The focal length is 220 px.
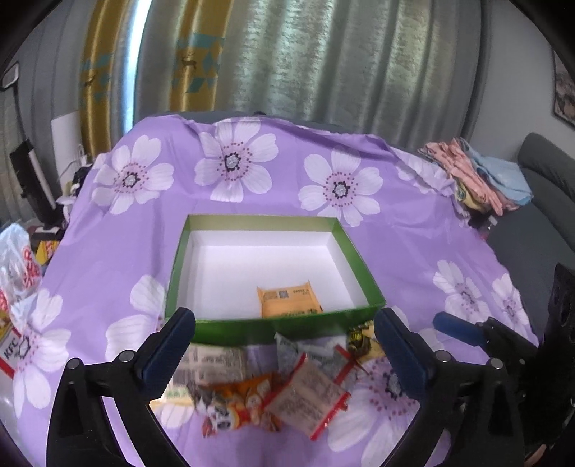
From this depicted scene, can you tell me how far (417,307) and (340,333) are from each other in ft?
0.597

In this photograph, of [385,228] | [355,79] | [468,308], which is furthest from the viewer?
[355,79]

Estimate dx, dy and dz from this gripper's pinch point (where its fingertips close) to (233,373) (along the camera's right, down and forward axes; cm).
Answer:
(-5.9, 11.2, 8.9)

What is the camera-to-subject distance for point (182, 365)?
19.7 centimetres

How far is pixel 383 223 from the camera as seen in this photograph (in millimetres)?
562

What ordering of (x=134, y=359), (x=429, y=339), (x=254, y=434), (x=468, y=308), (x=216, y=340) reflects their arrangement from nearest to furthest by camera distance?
(x=134, y=359)
(x=254, y=434)
(x=216, y=340)
(x=429, y=339)
(x=468, y=308)

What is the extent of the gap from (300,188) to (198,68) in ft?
2.354

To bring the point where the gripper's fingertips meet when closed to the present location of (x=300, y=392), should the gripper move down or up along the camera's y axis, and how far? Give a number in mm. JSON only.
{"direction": "down", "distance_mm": 110}

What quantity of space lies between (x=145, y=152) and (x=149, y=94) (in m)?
0.512

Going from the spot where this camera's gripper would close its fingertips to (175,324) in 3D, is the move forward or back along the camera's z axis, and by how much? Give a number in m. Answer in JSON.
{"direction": "back", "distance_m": 0.041}

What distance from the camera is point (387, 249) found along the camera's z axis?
0.480 metres

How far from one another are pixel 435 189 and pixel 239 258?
620 mm

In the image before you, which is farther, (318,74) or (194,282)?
(318,74)

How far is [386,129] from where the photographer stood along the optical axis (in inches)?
38.11

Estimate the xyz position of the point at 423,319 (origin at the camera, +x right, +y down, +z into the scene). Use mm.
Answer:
(255, 137, 337)

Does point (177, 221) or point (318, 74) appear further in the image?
point (318, 74)

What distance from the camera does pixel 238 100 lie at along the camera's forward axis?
0.790 m

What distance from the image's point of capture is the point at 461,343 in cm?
29.4

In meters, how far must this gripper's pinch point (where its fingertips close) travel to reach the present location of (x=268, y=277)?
0.243

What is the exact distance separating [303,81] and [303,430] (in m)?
1.103

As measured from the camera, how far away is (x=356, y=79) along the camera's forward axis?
79.3 cm

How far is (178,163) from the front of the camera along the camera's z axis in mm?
516

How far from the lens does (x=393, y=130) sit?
961 millimetres

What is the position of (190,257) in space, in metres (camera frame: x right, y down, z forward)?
(-0.165, 0.021, 0.361)

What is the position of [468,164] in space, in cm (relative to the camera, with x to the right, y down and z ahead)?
(65.9, -29.2, 55.4)

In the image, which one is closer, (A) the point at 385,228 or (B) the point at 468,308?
(B) the point at 468,308

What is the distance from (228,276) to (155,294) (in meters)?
0.124
